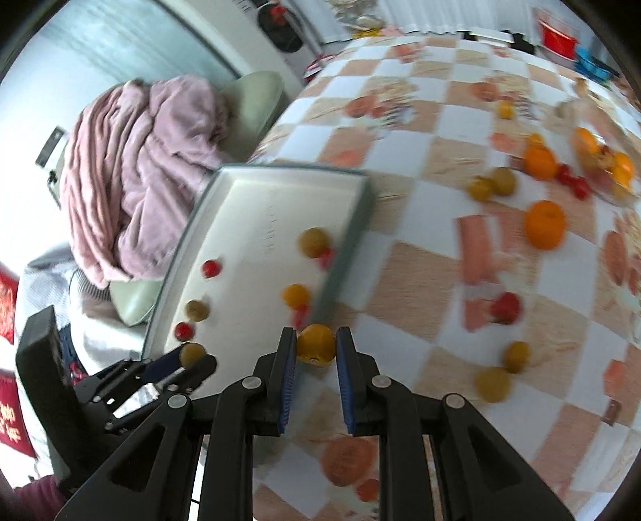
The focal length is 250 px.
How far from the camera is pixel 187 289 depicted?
0.970 feet

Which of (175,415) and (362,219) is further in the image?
(362,219)

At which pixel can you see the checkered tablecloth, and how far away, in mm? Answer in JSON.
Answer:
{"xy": [401, 160], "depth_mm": 218}

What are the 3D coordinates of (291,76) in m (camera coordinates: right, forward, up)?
(-0.133, 1.071, 1.127)

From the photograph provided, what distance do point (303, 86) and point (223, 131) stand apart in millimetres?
936

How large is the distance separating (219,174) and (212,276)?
0.14m

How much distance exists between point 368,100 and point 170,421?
14.64 inches

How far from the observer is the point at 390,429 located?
2.17 inches

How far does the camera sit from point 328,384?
0.19 meters

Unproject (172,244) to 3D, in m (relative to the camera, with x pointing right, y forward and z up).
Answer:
(-0.368, 0.563, 0.076)

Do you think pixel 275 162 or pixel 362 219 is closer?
pixel 362 219

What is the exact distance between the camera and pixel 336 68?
0.33 meters

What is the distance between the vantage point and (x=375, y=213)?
0.700ft

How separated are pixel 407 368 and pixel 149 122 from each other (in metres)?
0.76

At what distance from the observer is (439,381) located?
5.80 inches

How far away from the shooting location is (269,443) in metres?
0.19

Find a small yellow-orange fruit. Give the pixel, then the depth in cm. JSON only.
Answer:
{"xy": [315, 345], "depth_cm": 11.4}

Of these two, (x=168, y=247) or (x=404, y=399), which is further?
(x=168, y=247)

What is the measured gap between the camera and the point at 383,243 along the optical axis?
0.20m

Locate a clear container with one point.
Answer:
(605, 168)
